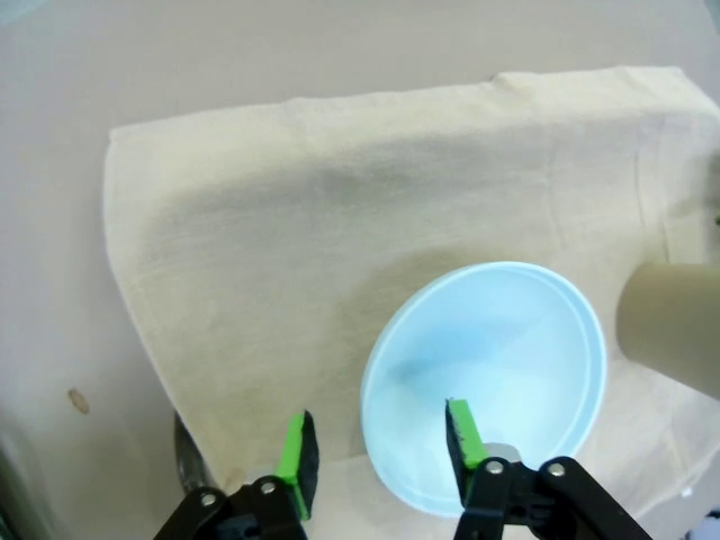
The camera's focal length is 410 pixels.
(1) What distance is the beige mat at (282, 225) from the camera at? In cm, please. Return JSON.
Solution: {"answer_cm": 17.4}
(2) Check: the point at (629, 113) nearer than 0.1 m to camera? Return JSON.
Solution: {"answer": false}
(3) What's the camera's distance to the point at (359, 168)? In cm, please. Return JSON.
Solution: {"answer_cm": 18.3}
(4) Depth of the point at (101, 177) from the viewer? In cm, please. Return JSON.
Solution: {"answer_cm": 16.0}
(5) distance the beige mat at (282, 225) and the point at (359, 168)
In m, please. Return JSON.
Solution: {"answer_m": 0.044}
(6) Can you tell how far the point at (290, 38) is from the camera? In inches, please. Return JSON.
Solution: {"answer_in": 7.0}
